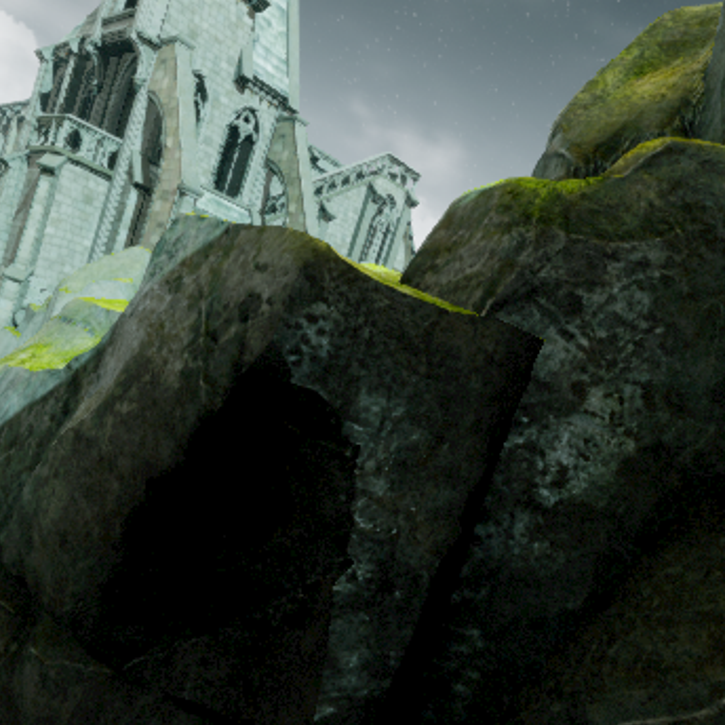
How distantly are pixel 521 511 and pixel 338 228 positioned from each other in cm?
3640

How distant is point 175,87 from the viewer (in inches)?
1020

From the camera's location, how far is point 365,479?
9.60ft

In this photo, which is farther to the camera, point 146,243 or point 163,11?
point 163,11

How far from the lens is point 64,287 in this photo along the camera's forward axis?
22.3 m

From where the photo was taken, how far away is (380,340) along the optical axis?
9.59ft

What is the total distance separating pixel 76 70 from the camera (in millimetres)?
31621

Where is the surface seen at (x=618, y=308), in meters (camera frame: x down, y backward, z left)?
(-0.23, -3.17, -1.10)

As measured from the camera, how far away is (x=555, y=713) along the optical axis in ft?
9.84

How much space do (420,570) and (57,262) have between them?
27.2 meters

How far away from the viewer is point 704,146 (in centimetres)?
330

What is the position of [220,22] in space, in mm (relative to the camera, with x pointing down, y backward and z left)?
(-14787, -29387, 6317)

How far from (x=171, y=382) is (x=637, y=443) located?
2132 mm

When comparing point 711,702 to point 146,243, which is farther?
point 146,243

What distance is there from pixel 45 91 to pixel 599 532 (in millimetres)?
38315

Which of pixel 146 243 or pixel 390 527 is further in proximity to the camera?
pixel 146 243

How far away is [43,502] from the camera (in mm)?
3641

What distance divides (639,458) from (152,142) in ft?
94.2

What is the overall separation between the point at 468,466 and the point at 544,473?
368 mm

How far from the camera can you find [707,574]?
2958 millimetres

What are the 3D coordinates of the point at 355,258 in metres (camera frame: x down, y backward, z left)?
(-5.98, -39.51, 0.63)

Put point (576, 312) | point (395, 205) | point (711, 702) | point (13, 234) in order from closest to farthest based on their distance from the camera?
point (711, 702) < point (576, 312) < point (13, 234) < point (395, 205)

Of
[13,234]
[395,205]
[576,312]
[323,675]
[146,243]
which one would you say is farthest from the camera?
[395,205]
